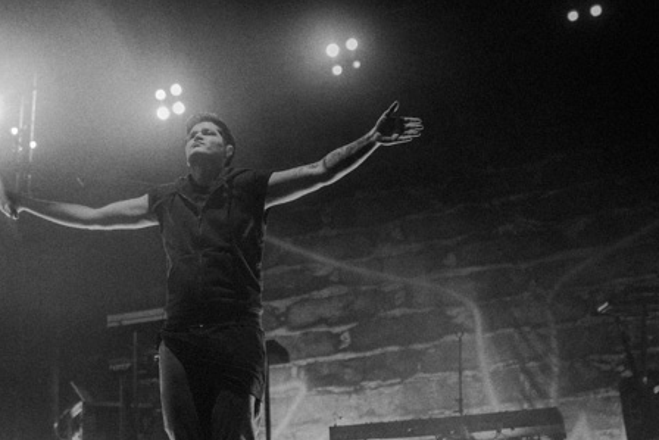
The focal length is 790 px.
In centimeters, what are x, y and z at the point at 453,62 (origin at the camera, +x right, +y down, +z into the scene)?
(126, -165, 857)

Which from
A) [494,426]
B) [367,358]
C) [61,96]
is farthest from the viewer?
[61,96]

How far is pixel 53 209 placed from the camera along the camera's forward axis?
3819mm

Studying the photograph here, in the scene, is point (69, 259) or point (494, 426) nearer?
point (494, 426)

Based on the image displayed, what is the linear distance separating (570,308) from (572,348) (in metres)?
0.37

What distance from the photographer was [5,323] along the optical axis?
348 inches

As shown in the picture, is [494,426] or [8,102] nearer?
[494,426]

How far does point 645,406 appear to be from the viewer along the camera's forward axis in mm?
5995

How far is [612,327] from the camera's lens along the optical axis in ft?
24.0

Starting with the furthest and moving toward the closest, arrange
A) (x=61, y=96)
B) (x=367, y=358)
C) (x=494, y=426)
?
(x=61, y=96) > (x=367, y=358) > (x=494, y=426)

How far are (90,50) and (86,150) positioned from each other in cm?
120

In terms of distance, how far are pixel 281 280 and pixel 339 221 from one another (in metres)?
0.88

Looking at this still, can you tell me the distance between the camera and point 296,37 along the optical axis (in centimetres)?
886

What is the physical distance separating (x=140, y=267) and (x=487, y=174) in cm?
393

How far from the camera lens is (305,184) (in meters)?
3.66

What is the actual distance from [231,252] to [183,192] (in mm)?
448

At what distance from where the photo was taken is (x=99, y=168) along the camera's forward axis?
9322mm

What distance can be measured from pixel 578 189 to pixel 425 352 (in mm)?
2109

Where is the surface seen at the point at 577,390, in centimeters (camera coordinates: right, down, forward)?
(214, 151, 727)

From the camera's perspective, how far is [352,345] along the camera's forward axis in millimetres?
7972

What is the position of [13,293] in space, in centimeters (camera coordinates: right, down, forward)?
(-381, 89, 903)

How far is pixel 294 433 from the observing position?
7.81 meters
